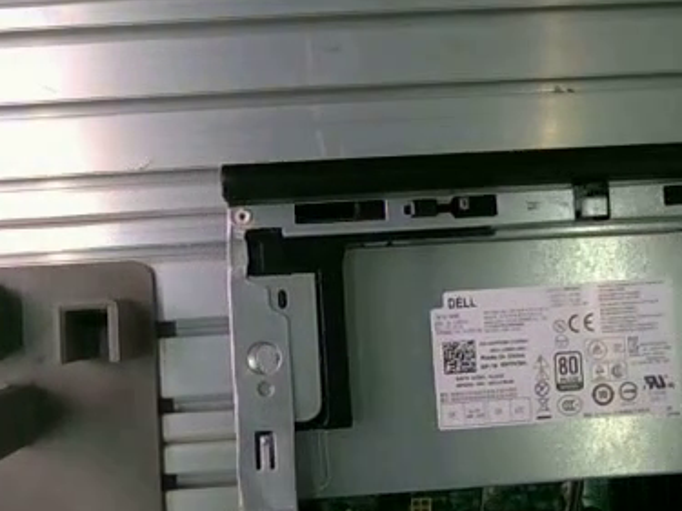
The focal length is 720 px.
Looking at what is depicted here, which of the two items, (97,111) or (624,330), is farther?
(97,111)

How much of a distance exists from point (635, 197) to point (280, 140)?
0.207 m

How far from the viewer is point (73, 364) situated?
1.185 feet

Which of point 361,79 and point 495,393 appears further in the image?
point 361,79

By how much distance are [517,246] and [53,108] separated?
266 millimetres

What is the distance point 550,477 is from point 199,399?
0.664 ft

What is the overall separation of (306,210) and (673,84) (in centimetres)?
28.3

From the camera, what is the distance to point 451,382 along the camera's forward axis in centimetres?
22.4

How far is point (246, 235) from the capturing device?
0.695 ft

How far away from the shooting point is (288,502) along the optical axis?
204 mm

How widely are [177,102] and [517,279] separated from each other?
0.747 ft

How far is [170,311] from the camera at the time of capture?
14.71 inches

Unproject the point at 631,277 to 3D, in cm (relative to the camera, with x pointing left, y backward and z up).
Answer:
(-9.1, -23.1, -0.7)

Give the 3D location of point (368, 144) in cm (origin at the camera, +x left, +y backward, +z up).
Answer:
(-1.4, -38.9, 5.9)

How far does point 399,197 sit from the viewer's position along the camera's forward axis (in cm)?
21.7

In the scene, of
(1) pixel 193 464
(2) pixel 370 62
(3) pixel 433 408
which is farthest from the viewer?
(2) pixel 370 62

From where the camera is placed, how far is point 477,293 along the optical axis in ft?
0.743

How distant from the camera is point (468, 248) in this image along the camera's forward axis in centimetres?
22.7

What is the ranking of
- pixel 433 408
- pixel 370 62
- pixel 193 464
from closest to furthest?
1. pixel 433 408
2. pixel 193 464
3. pixel 370 62

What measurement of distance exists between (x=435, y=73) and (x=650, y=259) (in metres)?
0.197

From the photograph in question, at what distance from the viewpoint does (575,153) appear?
8.65 inches

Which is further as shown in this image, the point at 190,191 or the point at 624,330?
the point at 190,191

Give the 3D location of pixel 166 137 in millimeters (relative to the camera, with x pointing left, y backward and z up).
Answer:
(93, -380, 63)
